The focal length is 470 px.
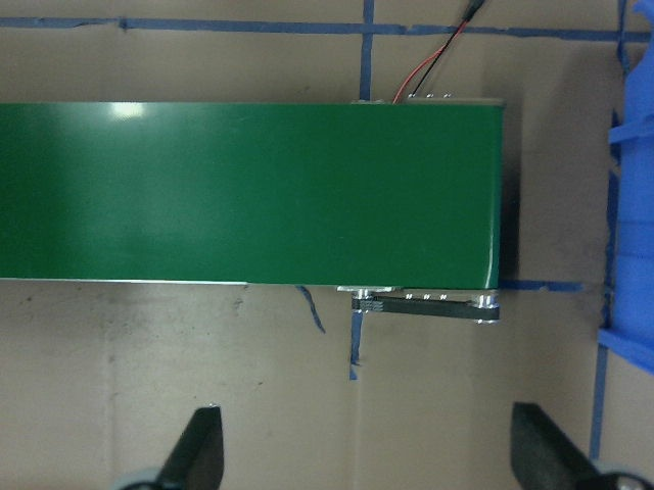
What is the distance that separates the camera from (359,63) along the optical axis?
0.45m

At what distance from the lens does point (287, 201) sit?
39.0cm

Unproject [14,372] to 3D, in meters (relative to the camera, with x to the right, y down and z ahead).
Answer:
(-0.325, 0.133, 0.480)

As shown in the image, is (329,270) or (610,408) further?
(610,408)

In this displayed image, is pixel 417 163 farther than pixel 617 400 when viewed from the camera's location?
No

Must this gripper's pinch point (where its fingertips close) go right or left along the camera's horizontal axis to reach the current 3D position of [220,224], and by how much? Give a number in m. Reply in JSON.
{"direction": "left", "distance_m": 0.105}

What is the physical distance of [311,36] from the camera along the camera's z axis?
447 mm

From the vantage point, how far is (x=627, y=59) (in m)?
0.44

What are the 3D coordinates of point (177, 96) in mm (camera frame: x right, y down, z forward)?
(-150, -140, 455)

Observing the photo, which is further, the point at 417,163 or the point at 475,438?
the point at 475,438

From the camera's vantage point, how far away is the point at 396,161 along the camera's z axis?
0.39 metres

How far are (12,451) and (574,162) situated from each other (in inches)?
24.93

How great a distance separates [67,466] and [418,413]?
1.192 feet

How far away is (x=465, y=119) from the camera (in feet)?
1.25

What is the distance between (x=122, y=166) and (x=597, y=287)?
44.5 cm

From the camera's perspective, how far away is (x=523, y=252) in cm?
45.1

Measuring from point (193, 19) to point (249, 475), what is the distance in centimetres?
45.2

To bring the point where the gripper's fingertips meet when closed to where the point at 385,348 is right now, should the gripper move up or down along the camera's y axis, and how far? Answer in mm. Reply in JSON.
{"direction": "down", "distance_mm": 45}

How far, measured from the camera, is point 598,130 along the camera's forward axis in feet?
1.45

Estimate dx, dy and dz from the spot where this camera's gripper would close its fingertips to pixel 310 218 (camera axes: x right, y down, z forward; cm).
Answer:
(-3.0, -7.9, 23.1)

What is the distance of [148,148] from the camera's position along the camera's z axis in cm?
39.2

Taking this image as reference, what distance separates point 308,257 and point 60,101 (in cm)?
29.5

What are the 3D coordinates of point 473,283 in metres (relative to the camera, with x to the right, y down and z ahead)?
(0.115, 0.034, 0.387)

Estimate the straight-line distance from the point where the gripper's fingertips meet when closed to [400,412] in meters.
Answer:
0.33

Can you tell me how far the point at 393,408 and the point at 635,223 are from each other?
0.918 feet
